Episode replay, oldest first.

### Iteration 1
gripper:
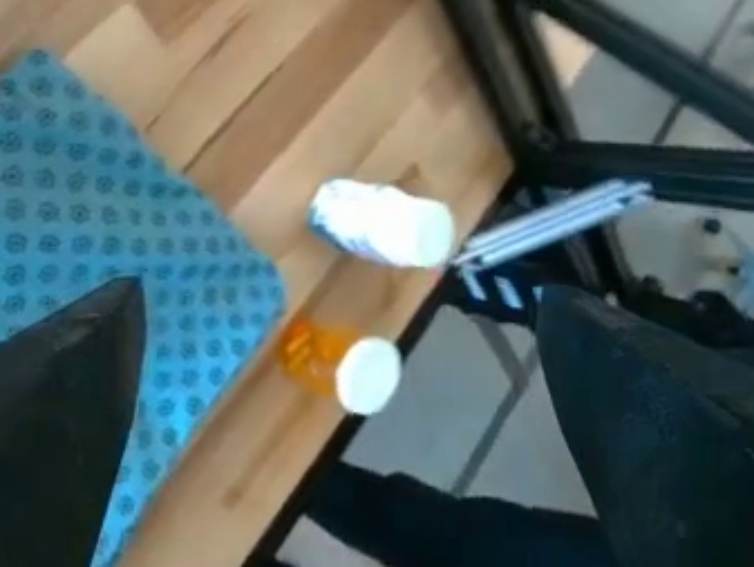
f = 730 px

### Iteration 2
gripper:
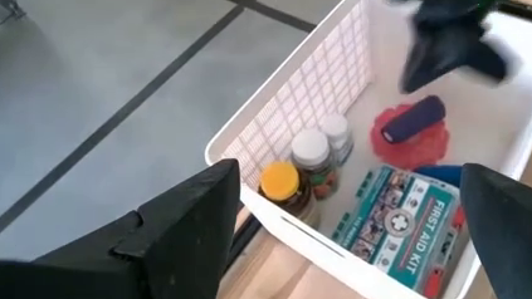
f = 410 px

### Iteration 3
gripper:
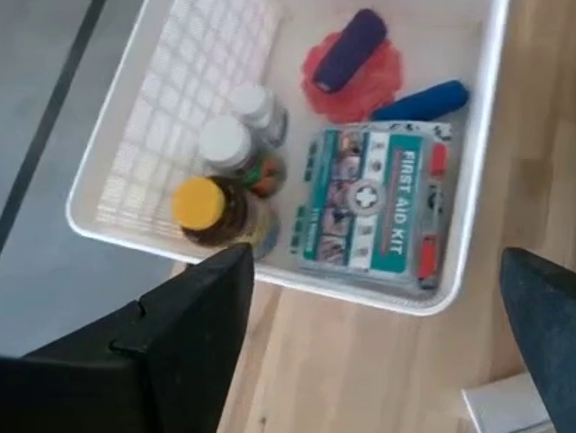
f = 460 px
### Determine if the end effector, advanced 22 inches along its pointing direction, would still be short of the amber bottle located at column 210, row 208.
no

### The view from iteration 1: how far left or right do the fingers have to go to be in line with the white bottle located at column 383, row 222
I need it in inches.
1.8 to the right

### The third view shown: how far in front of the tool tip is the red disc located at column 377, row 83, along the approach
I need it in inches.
17.5

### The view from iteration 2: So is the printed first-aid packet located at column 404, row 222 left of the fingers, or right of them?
right

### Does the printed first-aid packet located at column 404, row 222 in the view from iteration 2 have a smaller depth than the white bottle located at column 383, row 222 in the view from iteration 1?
no

